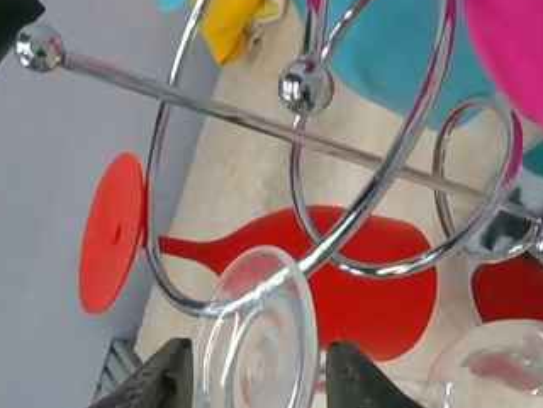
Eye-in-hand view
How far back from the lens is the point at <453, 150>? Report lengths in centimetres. 46.9 centimetres
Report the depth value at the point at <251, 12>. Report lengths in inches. 28.7 inches
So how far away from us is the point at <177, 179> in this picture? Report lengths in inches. 34.4 inches
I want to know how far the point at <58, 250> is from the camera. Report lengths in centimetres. 85.6 centimetres
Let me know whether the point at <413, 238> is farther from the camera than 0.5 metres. no
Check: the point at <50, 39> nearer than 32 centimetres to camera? yes
